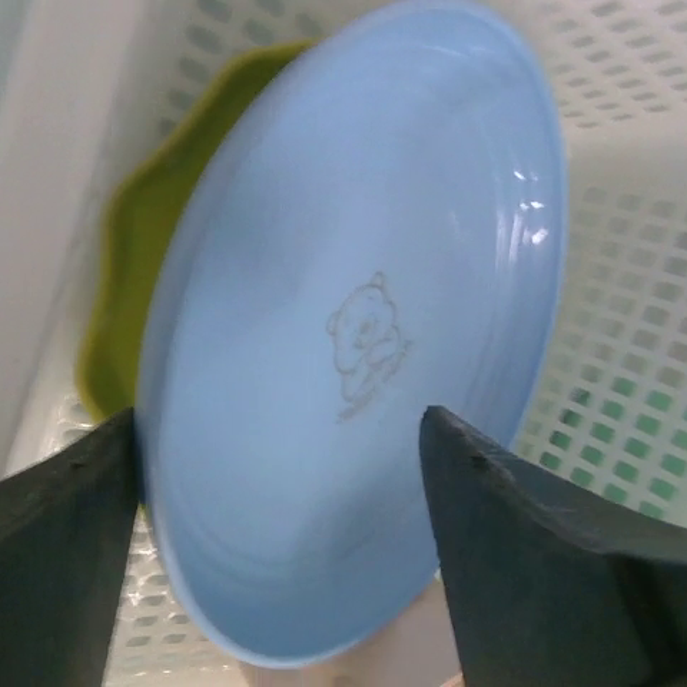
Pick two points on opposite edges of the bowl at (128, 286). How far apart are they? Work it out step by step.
Actual size: about 10.9 cm
Opposite edges: (78, 391), (246, 53)
Size in pixels = sqrt((246 - 78)^2 + (391 - 53)^2) = 377 px
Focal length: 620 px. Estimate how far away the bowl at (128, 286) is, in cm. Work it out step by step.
Depth = focal length * actual size / size in pixels = 620 * 10.9 / 377 = 17.9 cm
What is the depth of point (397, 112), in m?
0.15
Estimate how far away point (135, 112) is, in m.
0.18
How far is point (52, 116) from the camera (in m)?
0.17
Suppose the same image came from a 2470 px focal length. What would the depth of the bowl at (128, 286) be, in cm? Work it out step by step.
Depth = focal length * actual size / size in pixels = 2470 * 10.9 / 377 = 71.4 cm
